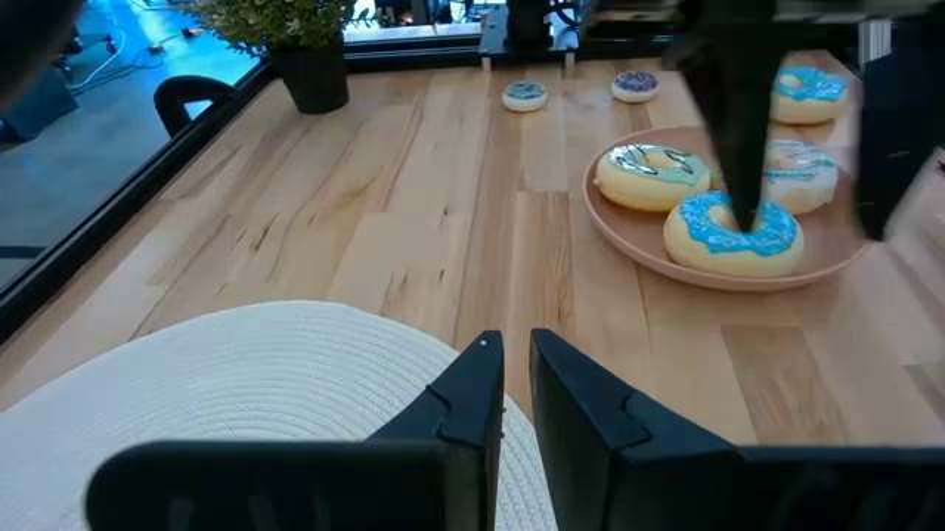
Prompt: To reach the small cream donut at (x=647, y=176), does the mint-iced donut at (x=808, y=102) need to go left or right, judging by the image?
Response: left

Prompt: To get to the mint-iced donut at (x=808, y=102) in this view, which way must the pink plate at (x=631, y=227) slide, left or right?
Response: right

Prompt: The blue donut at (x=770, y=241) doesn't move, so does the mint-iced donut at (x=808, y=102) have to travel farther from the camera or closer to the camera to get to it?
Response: closer

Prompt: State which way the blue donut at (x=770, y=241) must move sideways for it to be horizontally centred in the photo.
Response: left

